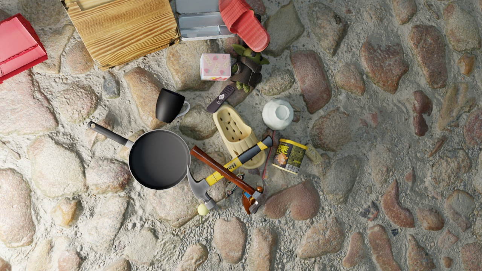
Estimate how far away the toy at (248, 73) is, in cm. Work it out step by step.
Endpoints: (247, 46), (247, 92)
True size ≈ 16.0 cm
Size in the image = 92 − 46 = 46 px
Focal length ≈ 350 px
Depth = focal length × true size ÷ size in the image = 350 × 16.0 ÷ 46 = 121.7 cm
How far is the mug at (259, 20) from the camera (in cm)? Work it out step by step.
Endpoints: (259, 14), (241, 45)
True size ≈ 12.6 cm
Size in the image = √((259 − 241)² + (45 − 14)²) = 36 px
Depth = focal length × true size ÷ size in the image = 350 × 12.6 ÷ 36 = 122.5 cm
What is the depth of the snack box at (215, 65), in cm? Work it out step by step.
Endpoints: (199, 67), (230, 67)
True size ≈ 10.6 cm
Size in the image = 230 − 199 = 31 px
Depth = focal length × true size ÷ size in the image = 350 × 10.6 ÷ 31 = 119.7 cm
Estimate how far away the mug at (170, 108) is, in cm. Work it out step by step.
Endpoints: (157, 98), (189, 109)
True size ≈ 11.4 cm
Size in the image = √((189 − 157)² + (109 − 98)²) = 34 px
Depth = focal length × true size ÷ size in the image = 350 × 11.4 ÷ 34 = 117.4 cm
